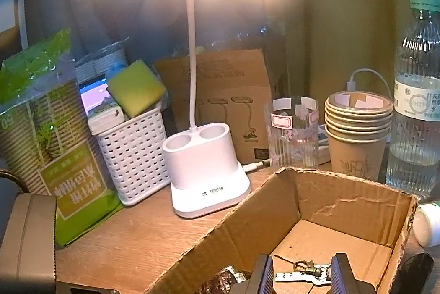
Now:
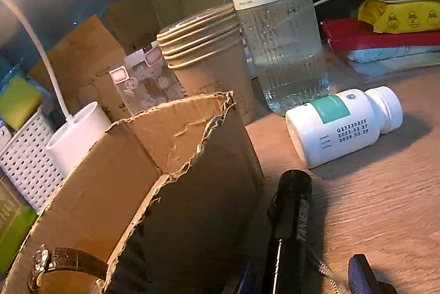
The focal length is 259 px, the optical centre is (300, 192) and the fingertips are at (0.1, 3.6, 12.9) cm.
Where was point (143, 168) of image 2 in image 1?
[290, 210]
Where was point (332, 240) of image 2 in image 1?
out of view
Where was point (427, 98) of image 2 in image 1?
out of view
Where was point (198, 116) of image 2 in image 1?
[374, 197]
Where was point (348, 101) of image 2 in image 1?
out of view
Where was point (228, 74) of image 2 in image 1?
[375, 157]
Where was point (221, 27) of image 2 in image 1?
[384, 123]
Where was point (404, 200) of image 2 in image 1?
out of view
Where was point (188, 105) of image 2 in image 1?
[370, 187]
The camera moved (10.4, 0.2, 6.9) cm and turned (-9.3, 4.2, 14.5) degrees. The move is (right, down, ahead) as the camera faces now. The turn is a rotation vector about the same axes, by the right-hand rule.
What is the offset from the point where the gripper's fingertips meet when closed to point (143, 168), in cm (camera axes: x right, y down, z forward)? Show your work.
Match in image 1: (290, 210)
Lens distortion: too large to triangulate
Depth by eye ≈ 19.0 cm
Right of the camera ≈ -13.4 cm
Down from the camera ≈ -2.1 cm
From the fingertips = (right, down, depth) - fingertips = (-13.4, -2.1, 19.0) - (0.1, 3.6, 12.9) = (-13.5, -5.7, 6.1) cm
Between the fingers? no
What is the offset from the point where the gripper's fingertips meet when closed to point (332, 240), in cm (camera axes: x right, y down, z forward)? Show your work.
Match in image 1: out of view, so can't triangulate
Depth by eye ≈ 14.1 cm
Right of the camera = (x - centre x) × depth / focal length = (332 - 300) × 14.1 / 259 = 1.7 cm
Down from the camera = (y - centre y) × depth / focal length = (240 - 192) × 14.1 / 259 = 2.6 cm
From the fingertips = (right, down, depth) - fingertips = (1.7, 2.6, 14.1) - (0.1, 3.6, 12.9) = (1.6, -1.0, 1.2) cm
Between the fingers? maybe
